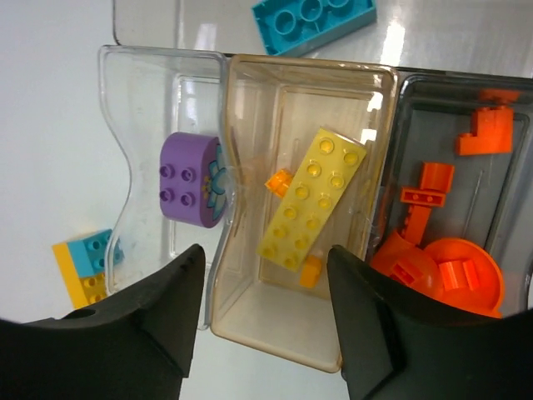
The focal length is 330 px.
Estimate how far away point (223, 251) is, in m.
0.195
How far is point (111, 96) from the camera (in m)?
0.261
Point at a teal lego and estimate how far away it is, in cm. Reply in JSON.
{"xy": [87, 250], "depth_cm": 26.7}
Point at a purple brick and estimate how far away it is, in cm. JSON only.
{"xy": [193, 177], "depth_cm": 20.3}
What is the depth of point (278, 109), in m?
0.219
